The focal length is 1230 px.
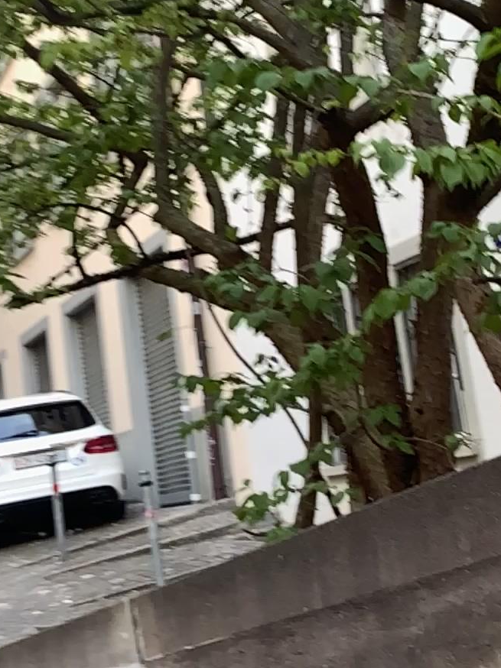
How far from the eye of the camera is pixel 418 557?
206 centimetres

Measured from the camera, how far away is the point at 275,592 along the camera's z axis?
2.39m

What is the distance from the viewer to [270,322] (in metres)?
2.41

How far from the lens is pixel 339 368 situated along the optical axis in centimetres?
218

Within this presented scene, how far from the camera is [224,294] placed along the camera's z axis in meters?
2.45

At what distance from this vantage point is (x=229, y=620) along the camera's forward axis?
2.52 meters
